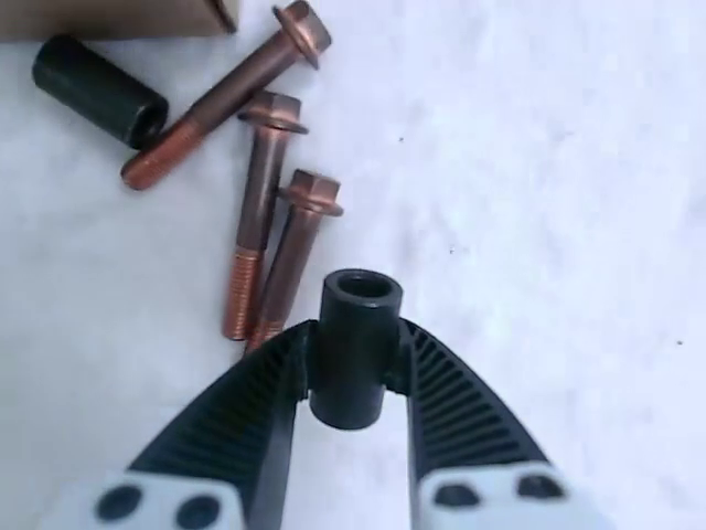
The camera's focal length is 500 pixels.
Q: How far away from the viewer does the point at column 276, row 315 sit, in cm? Digits only.
A: 16.1
Q: How far away from the viewer does the point at column 188, row 264 sit, in cm? Digits only.
A: 16.4
Q: How far away from the viewer does the point at column 651, row 502 sit, in cm? Digits only.
A: 16.7
